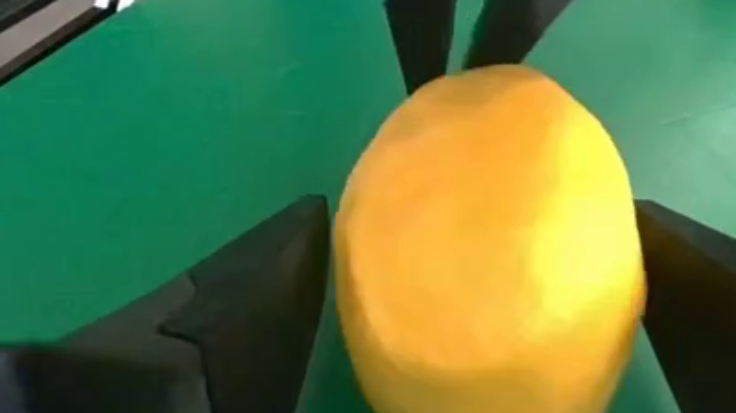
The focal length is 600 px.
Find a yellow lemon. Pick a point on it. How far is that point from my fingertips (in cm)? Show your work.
Where the fingertips would meet: pixel (485, 220), depth ≈ 10.9 cm
Yellow lemon: pixel (491, 275), depth ≈ 7.8 cm
Forward = object depth - fingertip depth = 7.8 - 10.9 = -3.1 cm
Right of the fingertips ≈ -0.2 cm
Down from the fingertips ≈ 0.2 cm
Total distance = √(forward² + right² + down²) = √((-3.1)² + (-0.2)² + 0.2²) = 3.1 cm
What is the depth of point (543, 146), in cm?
8.9
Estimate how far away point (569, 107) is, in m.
0.097
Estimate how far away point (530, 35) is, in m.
0.111
